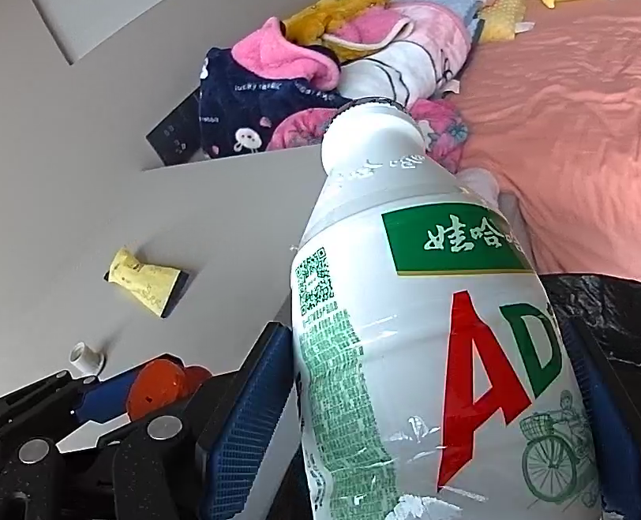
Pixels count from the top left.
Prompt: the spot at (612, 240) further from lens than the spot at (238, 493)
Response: Yes

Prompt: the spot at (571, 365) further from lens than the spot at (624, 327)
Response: No

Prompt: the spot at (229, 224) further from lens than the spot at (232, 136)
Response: No

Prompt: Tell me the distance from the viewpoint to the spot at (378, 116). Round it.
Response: About 13 cm

